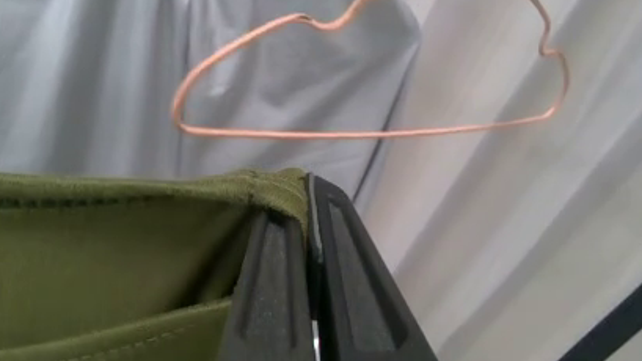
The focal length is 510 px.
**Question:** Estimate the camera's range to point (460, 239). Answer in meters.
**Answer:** 1.063 meters

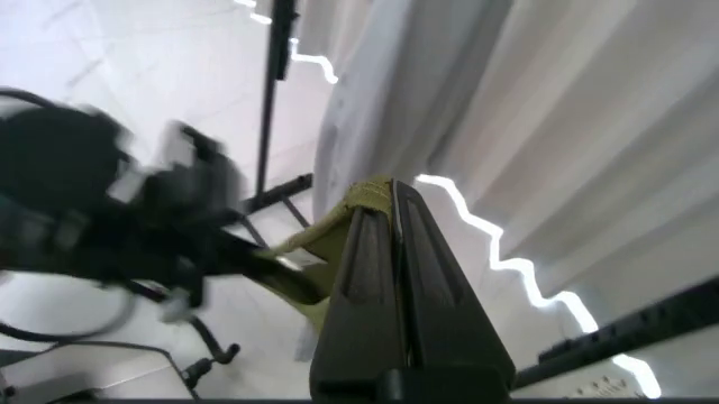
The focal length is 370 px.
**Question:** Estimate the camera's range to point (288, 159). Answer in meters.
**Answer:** 1.244 meters

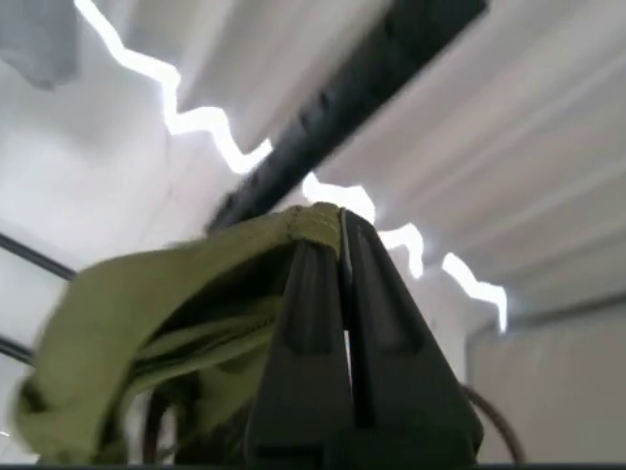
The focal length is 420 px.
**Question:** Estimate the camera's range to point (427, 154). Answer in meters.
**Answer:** 0.999 meters

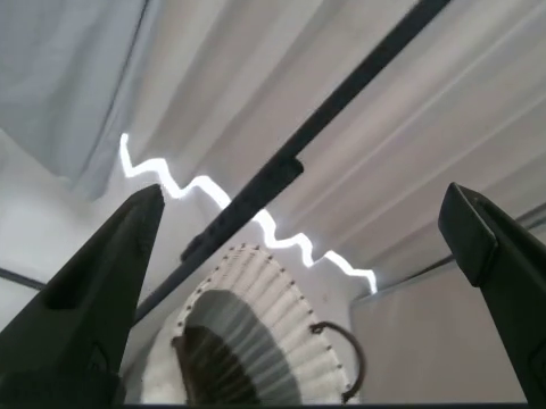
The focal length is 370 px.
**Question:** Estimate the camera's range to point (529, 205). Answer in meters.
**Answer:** 1.262 meters

